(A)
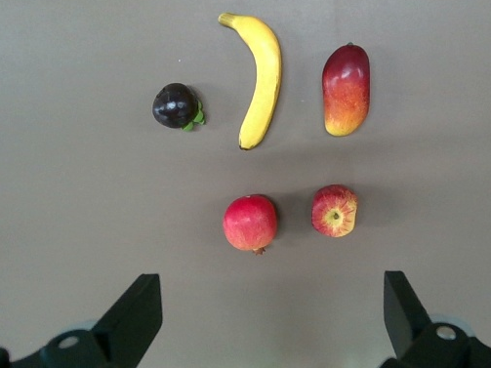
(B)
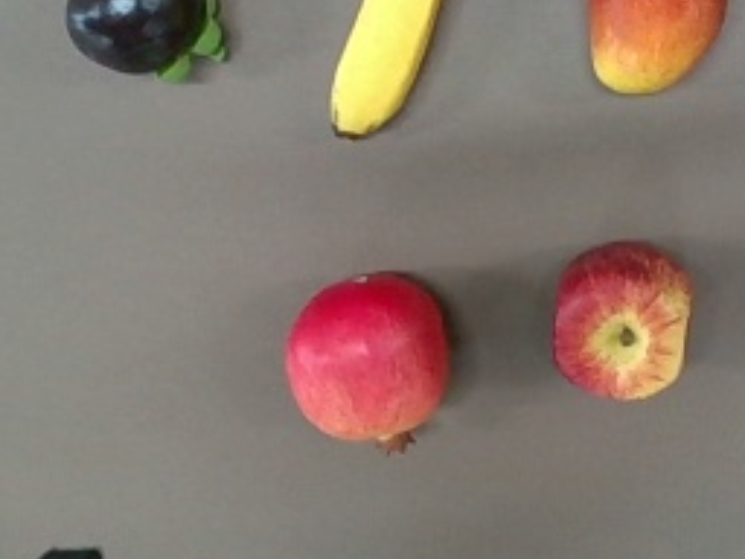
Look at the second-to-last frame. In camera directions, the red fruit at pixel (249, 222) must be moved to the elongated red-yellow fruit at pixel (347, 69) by 12.9 cm to the right, 20.2 cm up and 4.6 cm back.
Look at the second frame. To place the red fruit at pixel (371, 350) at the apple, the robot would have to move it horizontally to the right in the image.
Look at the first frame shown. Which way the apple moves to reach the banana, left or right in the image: left.
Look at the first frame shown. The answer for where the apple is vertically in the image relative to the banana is down.
